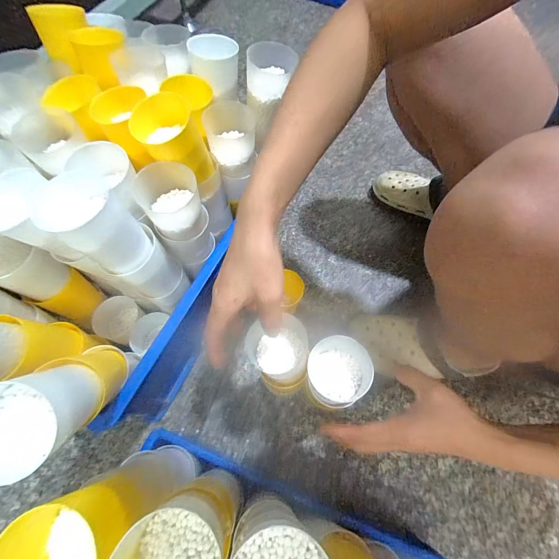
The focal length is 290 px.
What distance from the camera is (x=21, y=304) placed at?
13.20 inches

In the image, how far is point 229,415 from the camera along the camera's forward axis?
46.7 cm

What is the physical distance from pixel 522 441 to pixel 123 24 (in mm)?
685

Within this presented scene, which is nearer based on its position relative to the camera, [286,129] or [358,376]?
[286,129]

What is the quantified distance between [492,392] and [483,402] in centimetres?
3.2

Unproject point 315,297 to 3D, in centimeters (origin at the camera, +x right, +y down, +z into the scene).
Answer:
(7.0, 3.5, 55.8)

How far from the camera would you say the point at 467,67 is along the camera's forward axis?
33.3 cm

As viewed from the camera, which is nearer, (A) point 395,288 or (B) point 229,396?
(B) point 229,396

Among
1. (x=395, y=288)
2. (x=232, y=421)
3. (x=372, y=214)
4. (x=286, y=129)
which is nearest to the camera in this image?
(x=286, y=129)

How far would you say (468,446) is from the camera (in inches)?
10.61

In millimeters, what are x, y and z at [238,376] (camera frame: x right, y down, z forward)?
(-70, 167, 496)

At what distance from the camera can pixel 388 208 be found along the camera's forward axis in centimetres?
65.1

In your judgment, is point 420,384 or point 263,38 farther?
point 263,38

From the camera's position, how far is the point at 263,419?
1.527 ft

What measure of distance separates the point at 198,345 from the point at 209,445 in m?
0.15

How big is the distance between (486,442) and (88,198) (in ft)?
1.60

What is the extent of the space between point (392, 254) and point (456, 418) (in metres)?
0.38

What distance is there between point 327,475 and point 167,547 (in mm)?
305

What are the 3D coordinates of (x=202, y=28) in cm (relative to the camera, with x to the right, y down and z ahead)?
(-24.4, -79.3, 91.1)

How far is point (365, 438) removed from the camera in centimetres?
29.6

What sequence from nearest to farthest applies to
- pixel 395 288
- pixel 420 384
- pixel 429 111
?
pixel 420 384 < pixel 429 111 < pixel 395 288

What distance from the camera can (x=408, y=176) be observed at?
0.63 m

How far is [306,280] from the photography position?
1.886ft
